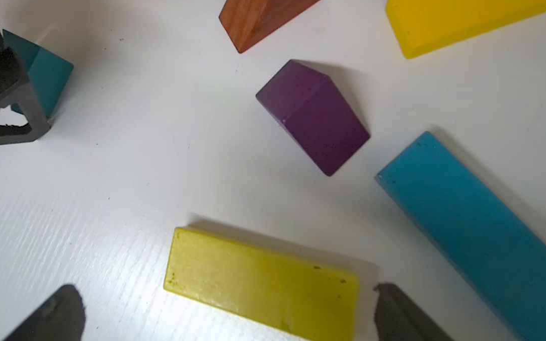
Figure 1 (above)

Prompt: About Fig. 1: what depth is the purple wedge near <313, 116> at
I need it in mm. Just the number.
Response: 160

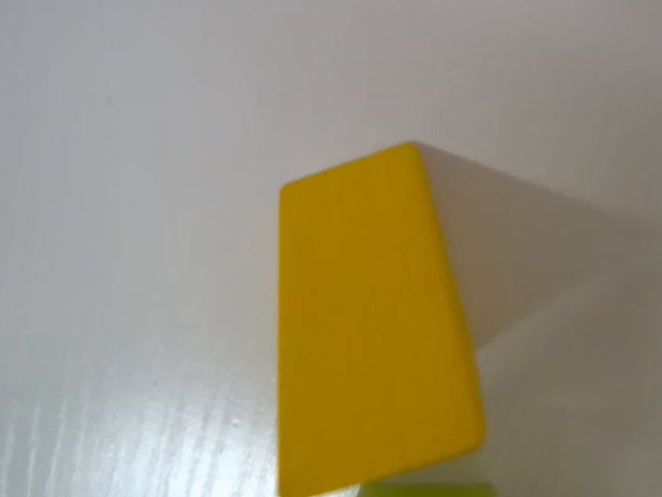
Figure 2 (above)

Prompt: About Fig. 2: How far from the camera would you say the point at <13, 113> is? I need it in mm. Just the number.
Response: 116

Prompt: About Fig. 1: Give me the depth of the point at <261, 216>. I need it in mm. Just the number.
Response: 183

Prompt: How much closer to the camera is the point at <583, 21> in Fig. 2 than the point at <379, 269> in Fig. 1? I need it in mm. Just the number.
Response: 79

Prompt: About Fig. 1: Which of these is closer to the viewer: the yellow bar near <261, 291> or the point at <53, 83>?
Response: yellow bar near <261, 291>

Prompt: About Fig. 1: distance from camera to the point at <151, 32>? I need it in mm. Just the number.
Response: 204

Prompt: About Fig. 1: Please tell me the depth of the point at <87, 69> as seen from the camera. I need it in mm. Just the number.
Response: 208

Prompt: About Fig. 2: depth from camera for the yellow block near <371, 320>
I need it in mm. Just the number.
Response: 81

